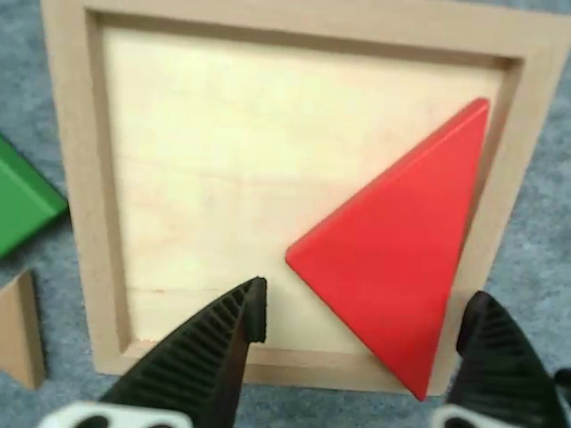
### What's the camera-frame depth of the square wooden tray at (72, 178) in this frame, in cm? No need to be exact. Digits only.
11

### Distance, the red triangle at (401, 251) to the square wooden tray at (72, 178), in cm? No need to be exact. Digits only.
9

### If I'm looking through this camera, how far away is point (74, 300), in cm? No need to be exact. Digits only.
14

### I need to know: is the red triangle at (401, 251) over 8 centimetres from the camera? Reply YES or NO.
YES

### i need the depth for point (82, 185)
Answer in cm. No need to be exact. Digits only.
11

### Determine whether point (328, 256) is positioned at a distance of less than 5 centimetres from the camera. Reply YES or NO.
NO

